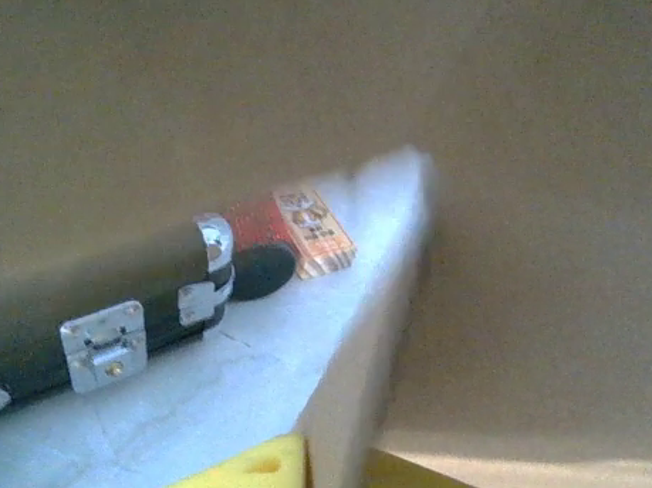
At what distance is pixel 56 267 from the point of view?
16.8 centimetres

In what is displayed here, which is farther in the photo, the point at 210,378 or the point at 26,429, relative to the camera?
the point at 210,378

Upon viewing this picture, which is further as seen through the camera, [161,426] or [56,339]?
[161,426]

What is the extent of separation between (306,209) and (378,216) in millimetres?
50

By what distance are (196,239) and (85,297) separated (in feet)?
0.131

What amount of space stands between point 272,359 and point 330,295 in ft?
0.155

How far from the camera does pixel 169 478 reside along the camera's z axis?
7.58 inches

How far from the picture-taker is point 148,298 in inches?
7.30

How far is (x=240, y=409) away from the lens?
8.54 inches

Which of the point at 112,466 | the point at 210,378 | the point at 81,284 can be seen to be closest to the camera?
the point at 81,284

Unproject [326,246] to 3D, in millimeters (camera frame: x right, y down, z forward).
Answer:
(0, 1, 271)

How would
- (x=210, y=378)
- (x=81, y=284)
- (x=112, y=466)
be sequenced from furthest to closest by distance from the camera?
(x=210, y=378)
(x=112, y=466)
(x=81, y=284)

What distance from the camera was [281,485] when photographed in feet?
0.237

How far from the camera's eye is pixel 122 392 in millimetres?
212

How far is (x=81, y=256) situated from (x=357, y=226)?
0.541ft

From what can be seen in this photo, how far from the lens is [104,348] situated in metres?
0.184

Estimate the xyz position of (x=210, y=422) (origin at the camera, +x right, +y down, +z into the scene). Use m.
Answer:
(-0.044, 0.068, 0.211)

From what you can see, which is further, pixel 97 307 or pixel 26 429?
pixel 26 429

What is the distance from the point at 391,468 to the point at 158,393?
0.521 feet

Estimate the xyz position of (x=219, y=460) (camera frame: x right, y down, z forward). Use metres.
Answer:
(-0.039, 0.079, 0.201)

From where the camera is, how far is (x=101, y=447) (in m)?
0.195

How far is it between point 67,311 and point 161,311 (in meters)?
0.033

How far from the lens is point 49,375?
0.181 metres
